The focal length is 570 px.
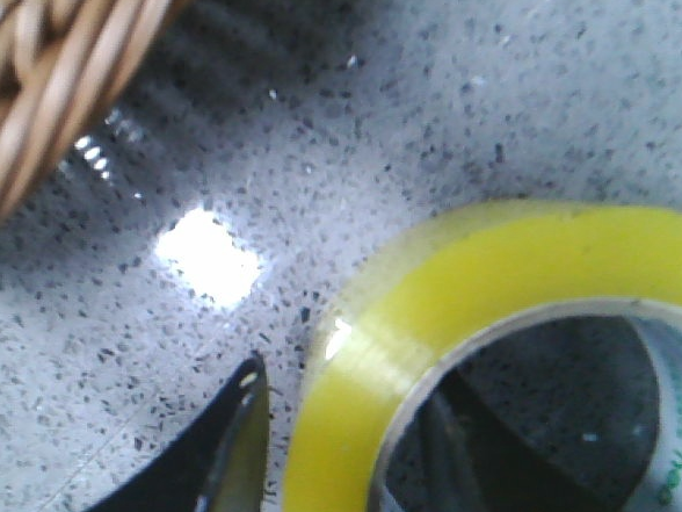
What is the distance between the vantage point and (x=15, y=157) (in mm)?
80

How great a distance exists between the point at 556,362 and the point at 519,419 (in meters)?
0.017

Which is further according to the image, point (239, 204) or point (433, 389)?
point (239, 204)

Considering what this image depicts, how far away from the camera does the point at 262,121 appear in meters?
0.135

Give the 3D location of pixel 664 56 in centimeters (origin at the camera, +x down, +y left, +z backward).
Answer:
(-4.7, -7.6, -13.4)

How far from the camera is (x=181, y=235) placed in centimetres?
13.8

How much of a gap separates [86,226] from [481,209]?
94 mm

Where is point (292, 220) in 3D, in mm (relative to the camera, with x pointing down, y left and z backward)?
(-9, 12, -138)

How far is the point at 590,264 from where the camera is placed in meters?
0.090

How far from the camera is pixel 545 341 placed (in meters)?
0.142

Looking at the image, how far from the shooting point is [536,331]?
142mm

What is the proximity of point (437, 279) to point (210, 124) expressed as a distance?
2.88 inches

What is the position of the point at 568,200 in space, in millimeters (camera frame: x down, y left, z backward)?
(-13, -55, -138)

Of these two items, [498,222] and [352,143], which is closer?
[498,222]

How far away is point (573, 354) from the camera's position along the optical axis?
0.142m

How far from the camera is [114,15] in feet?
0.254

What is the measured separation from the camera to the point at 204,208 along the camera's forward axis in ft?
0.452

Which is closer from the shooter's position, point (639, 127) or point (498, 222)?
point (498, 222)

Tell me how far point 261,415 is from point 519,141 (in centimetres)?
8.6

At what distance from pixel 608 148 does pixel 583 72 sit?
1.9 cm

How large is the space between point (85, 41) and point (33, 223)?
0.247 feet
